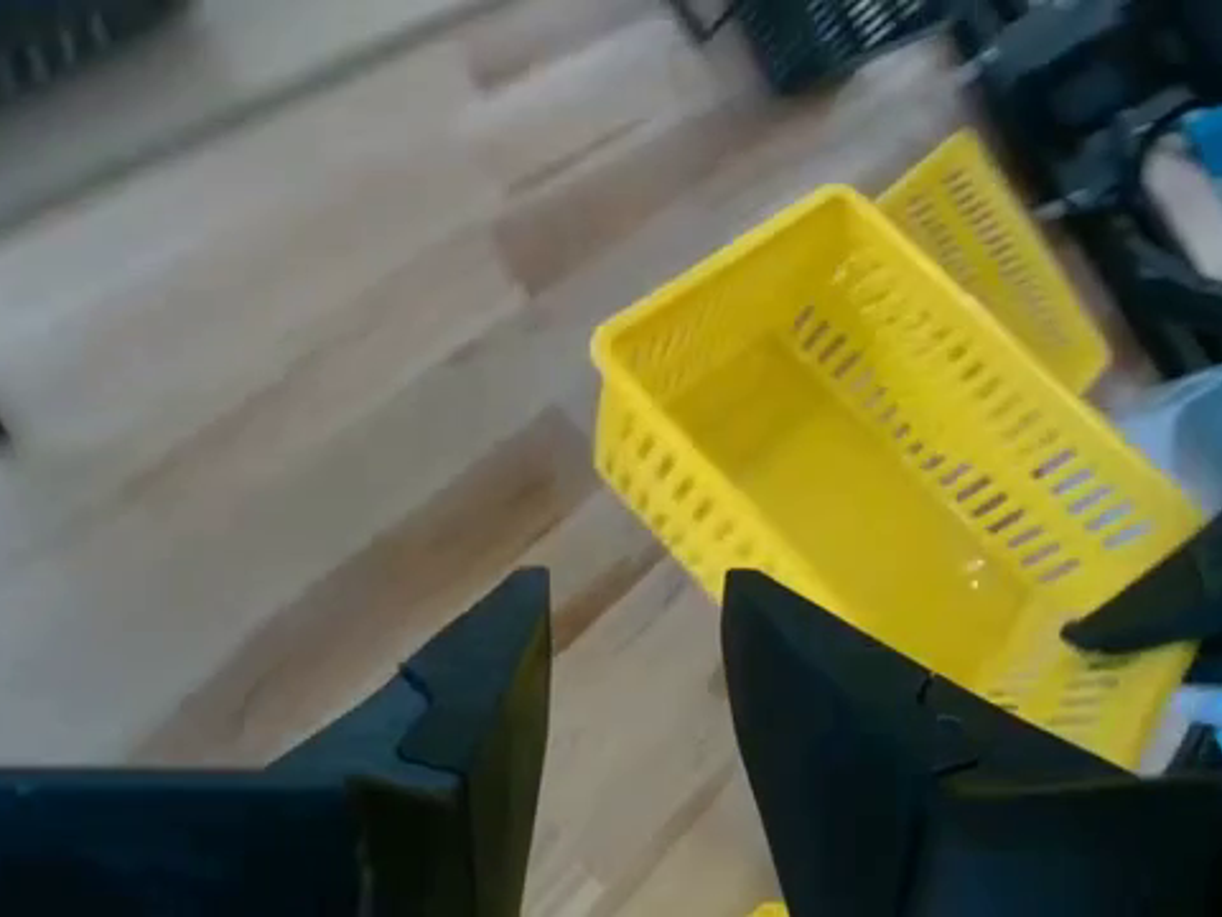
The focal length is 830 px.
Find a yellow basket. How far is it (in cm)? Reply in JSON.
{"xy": [851, 447], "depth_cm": 30.3}
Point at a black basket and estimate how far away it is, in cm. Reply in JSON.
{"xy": [833, 42], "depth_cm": 45.1}
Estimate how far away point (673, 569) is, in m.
0.388
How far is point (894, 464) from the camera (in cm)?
30.5
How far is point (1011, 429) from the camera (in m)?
0.272
